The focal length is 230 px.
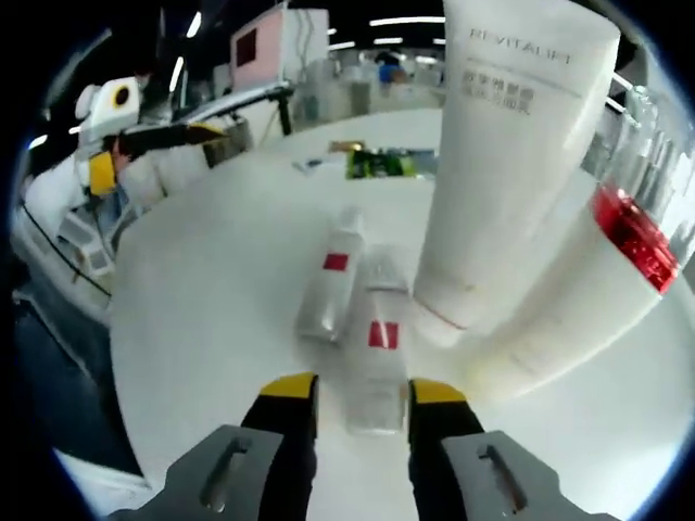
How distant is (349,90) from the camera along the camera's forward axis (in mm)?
2599

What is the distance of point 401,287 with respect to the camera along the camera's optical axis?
0.451 ft

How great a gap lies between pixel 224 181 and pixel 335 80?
11.687 ft

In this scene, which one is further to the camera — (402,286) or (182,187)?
(182,187)

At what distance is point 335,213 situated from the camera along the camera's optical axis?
0.763 ft

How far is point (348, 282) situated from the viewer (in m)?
0.141

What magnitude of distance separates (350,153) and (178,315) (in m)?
0.335

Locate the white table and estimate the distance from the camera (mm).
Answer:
(196, 316), 151 mm

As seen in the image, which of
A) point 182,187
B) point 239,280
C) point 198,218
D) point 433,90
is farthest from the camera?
point 433,90

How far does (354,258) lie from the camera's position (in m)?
0.153

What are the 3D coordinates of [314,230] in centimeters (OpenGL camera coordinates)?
(-4.5, 3.9, -21.5)

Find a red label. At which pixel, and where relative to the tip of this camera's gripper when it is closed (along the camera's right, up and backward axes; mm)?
(383, 335), offset (0, 21, 11)

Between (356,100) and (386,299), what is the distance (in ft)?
11.702

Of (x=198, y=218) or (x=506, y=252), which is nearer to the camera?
(x=506, y=252)

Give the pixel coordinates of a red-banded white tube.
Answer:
(592, 289)

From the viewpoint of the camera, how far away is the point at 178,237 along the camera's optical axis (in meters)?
0.221

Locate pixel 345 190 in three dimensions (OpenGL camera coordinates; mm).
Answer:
(-19, 97, -265)

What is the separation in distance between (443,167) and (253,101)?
0.559 meters

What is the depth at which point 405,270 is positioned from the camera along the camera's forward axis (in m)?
0.180

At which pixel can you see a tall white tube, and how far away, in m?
(512, 163), 0.052 m

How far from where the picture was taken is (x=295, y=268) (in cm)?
18.3
